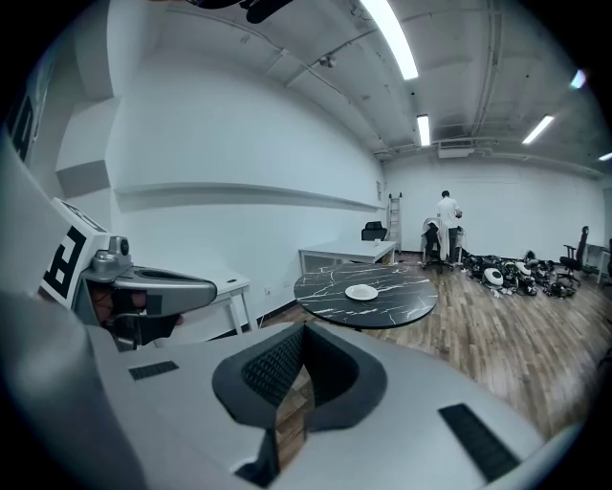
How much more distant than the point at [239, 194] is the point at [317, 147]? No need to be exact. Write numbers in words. sixty-two centimetres
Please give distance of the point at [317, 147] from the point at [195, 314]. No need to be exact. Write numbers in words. two hundred fifty-four centimetres
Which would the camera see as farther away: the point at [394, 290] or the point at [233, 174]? the point at [233, 174]
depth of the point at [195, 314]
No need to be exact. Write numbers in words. one hundred four centimetres
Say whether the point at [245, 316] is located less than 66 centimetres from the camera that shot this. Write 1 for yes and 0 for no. 0
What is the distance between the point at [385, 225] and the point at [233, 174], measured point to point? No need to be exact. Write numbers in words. four hundred forty-nine centimetres
